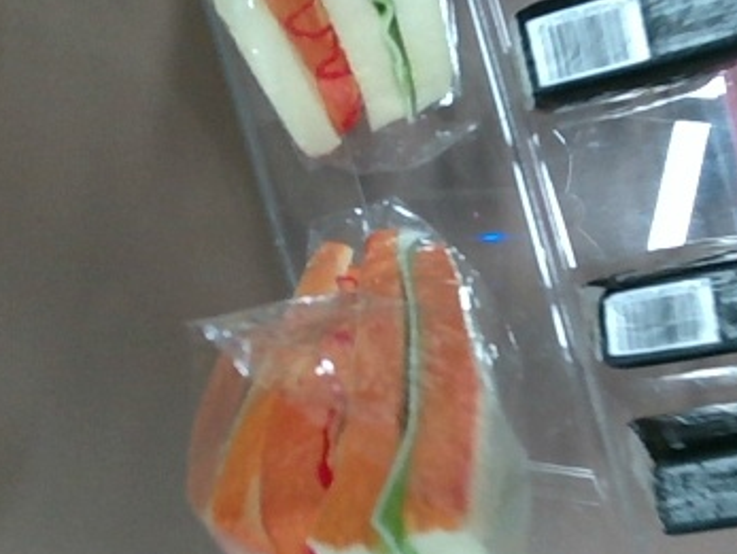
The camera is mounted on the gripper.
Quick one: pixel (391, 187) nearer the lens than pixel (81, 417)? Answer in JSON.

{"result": true}

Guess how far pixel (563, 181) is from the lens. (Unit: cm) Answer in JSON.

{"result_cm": 37.0}

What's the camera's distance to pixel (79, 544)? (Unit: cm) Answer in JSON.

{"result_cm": 42.2}

